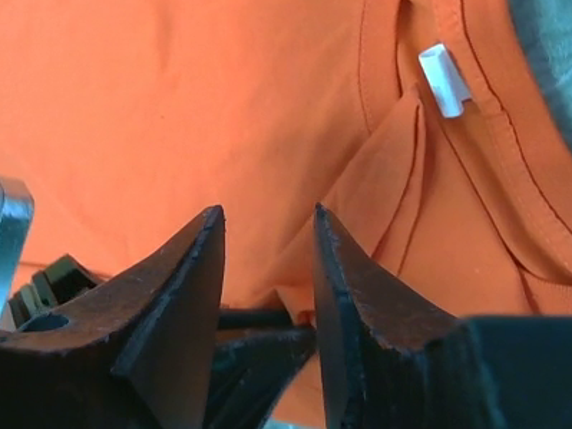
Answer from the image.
how far to the orange t-shirt near (197, 32) from the fingertips
(1) 30.6 cm (2) 19.3 cm
2
